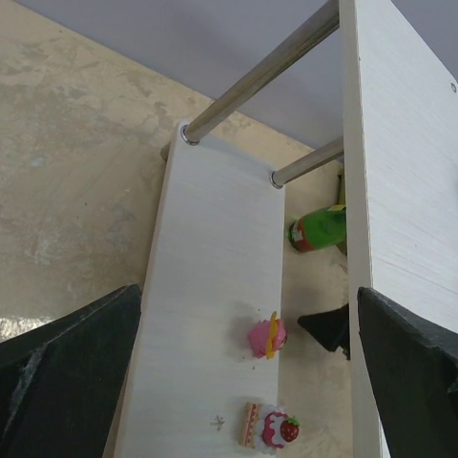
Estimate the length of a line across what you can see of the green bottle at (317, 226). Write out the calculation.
True size: about 6.2 cm
Edges: (313, 212), (324, 247)
Size in pixels = sqrt((324 - 313)^2 + (247 - 212)^2) = 37 px
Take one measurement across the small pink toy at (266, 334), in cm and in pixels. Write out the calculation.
True size: about 4.3 cm
Edges: (256, 325), (280, 348)
Size in pixels = sqrt((280 - 256)^2 + (348 - 325)^2) = 33 px
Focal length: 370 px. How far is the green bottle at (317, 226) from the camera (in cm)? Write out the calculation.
Distance = focal length * true size / size in pixels = 370 * 6.2 / 37 = 62.0 cm
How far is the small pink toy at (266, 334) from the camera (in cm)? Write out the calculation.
Distance = focal length * true size / size in pixels = 370 * 4.3 / 33 = 48.2 cm
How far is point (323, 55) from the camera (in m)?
0.580
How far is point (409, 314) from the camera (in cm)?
11.1
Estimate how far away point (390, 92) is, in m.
0.280
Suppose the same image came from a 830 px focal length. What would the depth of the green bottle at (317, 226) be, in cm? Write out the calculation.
Distance = focal length * true size / size in pixels = 830 * 6.2 / 37 = 139.1 cm
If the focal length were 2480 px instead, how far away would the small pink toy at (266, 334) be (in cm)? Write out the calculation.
Distance = focal length * true size / size in pixels = 2480 * 4.3 / 33 = 323.2 cm
